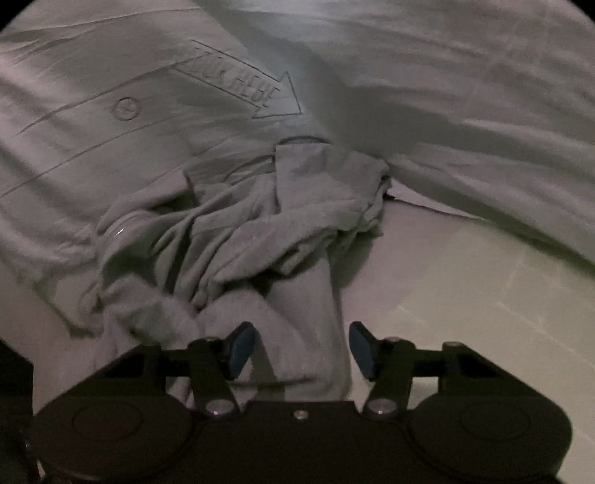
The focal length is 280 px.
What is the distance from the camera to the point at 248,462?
0.039 m

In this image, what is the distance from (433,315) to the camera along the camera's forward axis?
7.02 inches

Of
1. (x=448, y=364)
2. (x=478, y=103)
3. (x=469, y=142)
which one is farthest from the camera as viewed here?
(x=469, y=142)

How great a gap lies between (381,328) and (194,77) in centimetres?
33.4

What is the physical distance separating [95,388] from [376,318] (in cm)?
17.4

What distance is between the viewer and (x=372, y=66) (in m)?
0.202

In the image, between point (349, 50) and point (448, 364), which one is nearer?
point (448, 364)

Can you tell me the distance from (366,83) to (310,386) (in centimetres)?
25.5

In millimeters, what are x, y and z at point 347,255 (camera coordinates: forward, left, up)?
(237, -36, 4)

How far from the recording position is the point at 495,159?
0.180 metres

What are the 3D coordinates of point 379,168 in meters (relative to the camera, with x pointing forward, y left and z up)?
(0.272, -0.077, 0.096)

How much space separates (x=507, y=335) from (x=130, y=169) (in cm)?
41.5

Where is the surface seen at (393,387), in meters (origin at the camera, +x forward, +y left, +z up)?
(0.064, -0.023, -0.033)

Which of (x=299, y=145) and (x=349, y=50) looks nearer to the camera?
(x=349, y=50)

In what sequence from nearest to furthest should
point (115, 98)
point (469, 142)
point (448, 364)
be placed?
point (448, 364), point (469, 142), point (115, 98)

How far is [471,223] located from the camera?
0.228 meters

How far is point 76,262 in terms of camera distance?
0.256m

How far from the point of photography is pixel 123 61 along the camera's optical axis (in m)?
0.222

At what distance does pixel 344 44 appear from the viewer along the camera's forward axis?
0.201m

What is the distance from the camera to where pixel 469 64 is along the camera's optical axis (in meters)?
0.146

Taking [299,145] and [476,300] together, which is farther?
[299,145]

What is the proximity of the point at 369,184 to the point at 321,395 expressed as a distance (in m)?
0.217

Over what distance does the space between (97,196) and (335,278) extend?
0.977ft
